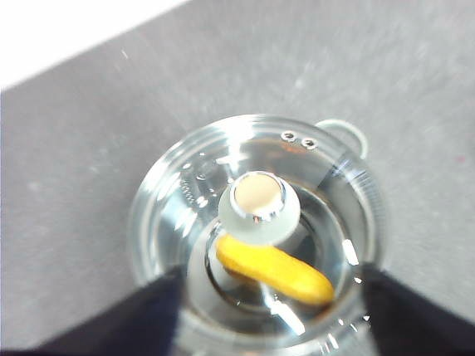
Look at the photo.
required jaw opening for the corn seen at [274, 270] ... 38 millimeters
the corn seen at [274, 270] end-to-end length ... 131 millimeters
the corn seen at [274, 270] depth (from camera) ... 378 millimeters
